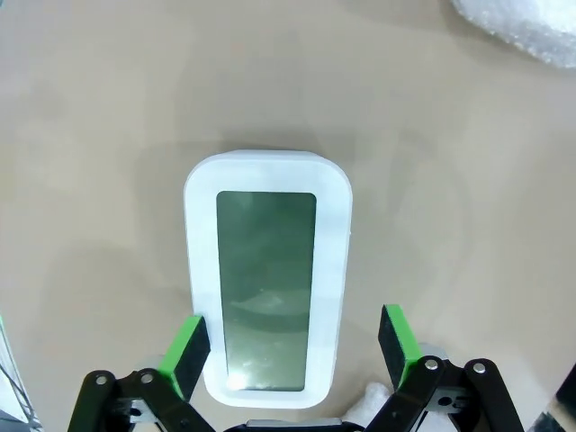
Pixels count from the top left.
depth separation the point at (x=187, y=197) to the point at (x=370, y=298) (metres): 0.071
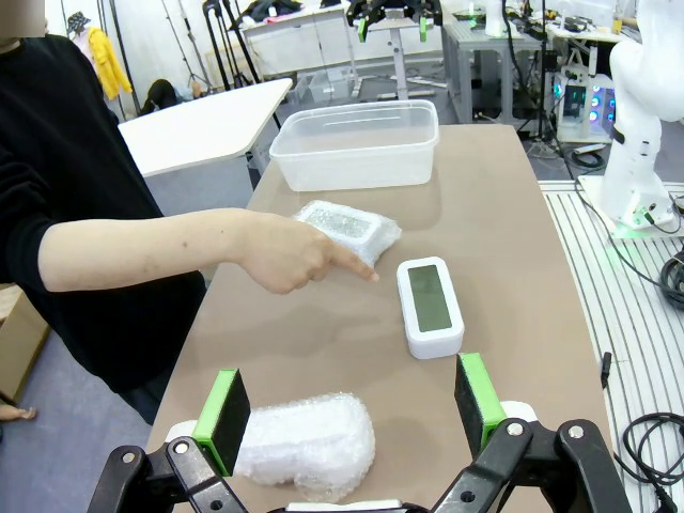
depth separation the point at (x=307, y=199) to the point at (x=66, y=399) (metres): 0.832
